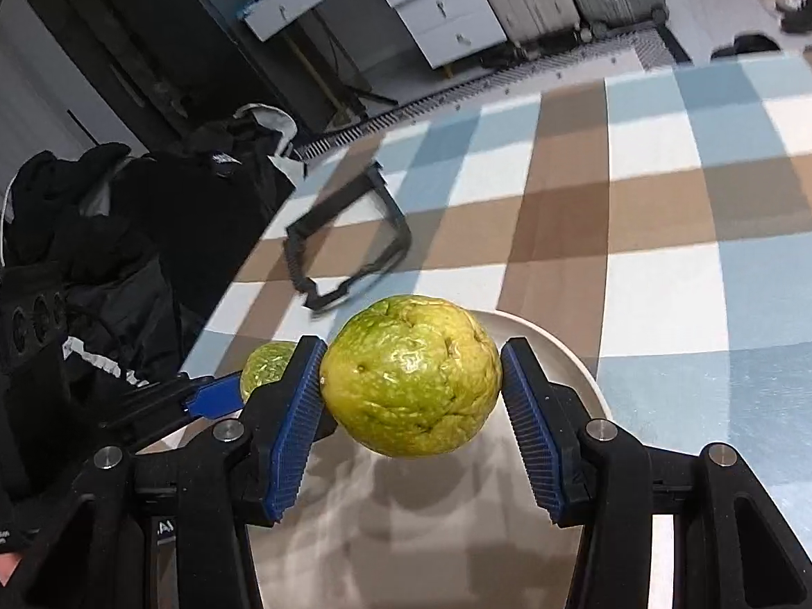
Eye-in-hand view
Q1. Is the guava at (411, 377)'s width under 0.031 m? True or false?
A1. False.

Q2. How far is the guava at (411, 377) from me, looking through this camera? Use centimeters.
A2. Around 9.8 cm.

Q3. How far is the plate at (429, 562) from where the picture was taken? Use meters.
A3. Around 0.155 m.

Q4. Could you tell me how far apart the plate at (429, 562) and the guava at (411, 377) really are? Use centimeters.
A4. Around 12.6 cm.

